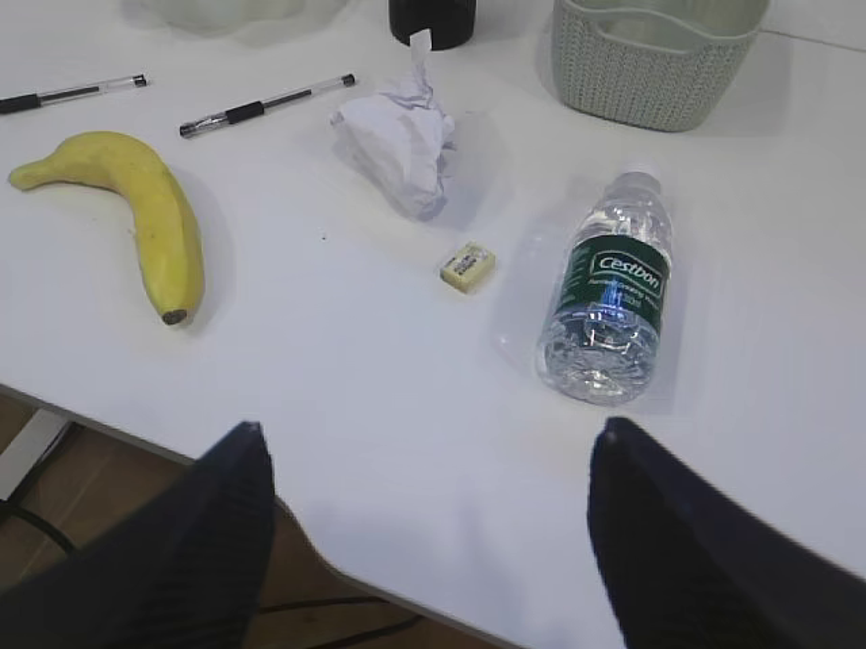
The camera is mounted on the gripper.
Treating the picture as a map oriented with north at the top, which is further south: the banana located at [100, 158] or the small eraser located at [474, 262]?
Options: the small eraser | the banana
the small eraser
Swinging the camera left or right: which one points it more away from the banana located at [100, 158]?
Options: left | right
right
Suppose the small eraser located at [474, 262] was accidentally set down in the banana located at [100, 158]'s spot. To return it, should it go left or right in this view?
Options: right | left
right
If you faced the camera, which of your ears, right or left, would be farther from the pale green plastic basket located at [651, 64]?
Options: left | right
right
